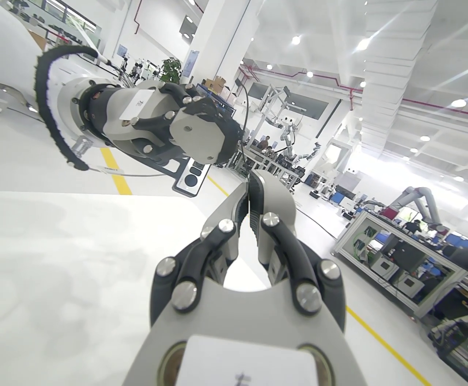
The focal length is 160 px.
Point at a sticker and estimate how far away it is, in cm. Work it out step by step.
Location: (248, 360)
Endpoints: (182, 360), (314, 360)
Size in pixels = 314 - 182 = 132 px
Actual size ≈ 3.5 cm
Distance from the camera = focal length * actual size / size in pixels = 160 * 3.5 / 132 = 4.2 cm
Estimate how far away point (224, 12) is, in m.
3.995
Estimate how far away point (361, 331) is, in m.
1.476
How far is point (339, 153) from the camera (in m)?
6.271
